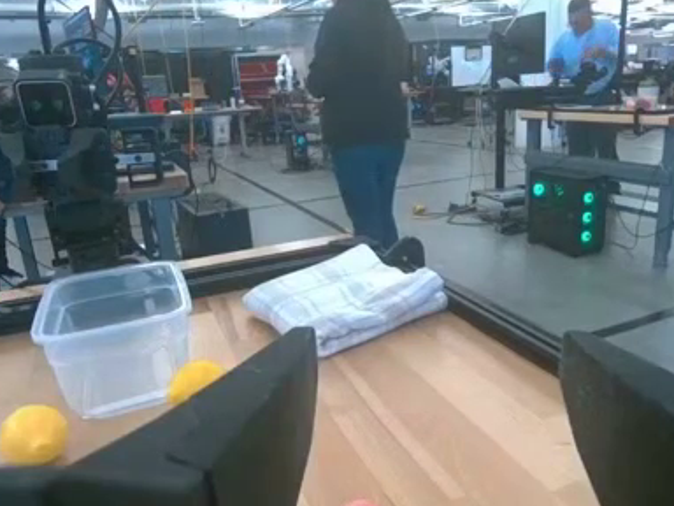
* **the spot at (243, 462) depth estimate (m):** 0.07
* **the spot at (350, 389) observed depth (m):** 0.49
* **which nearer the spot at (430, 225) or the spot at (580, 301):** spot at (580, 301)
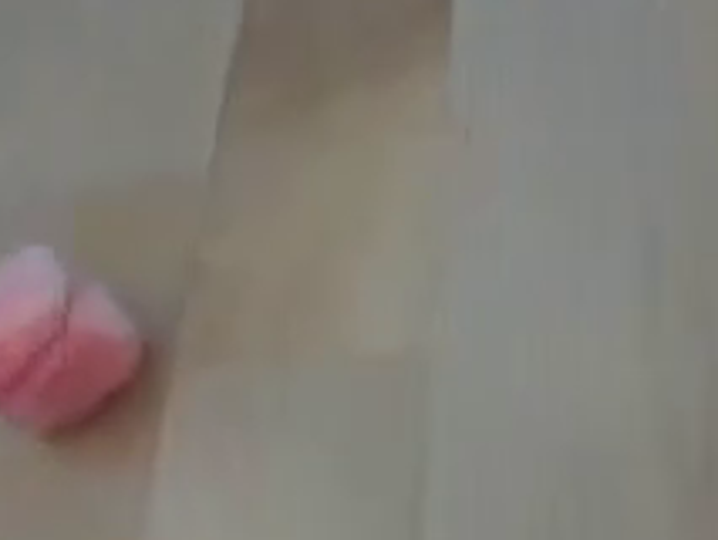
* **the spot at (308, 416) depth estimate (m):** 0.19
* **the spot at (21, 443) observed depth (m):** 0.20
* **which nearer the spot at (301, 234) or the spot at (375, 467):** spot at (375, 467)
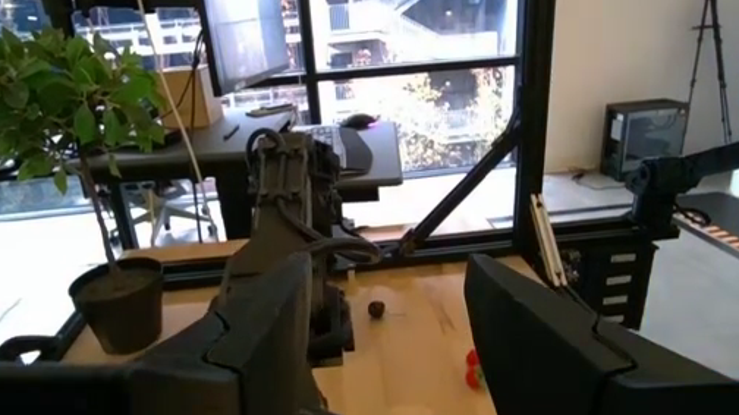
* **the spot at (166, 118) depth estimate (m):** 1.19
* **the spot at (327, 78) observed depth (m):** 3.32
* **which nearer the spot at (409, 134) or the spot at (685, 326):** spot at (685, 326)
